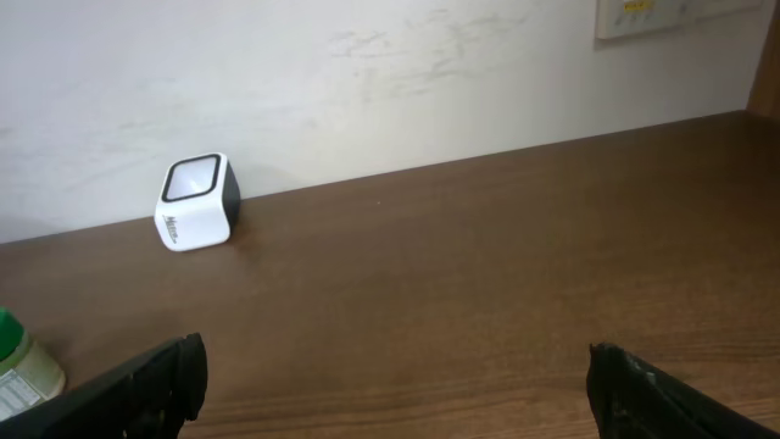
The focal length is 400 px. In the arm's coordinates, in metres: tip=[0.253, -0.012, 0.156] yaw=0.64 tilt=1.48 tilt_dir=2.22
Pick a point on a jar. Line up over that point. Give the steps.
Jar: at (31, 372)
Going straight down, the gripper lands: below the image
Gap right in the image: about -0.311 m
Gap up in the image: about 0.144 m
Image right, in the arm's axes = (cos(yaw), sin(yaw)) = (cos(0.64), sin(0.64)) = (0.802, 0.597)
Image up, in the arm's axes = (-sin(yaw), cos(yaw)) = (-0.597, 0.802)
Move = gap right * image right + gap up * image up = -0.311 * (0.802, 0.597) + 0.144 * (-0.597, 0.802) = (-0.335, -0.070) m
Target = tip + move = (0.253, -0.012) + (-0.335, -0.070) = (-0.082, -0.082) m
Distance to move = sqrt((-0.335)^2 + (-0.070)^2) = 0.342 m
Already lined up (within 0.02 m)? 0.342 >= 0.02, so no
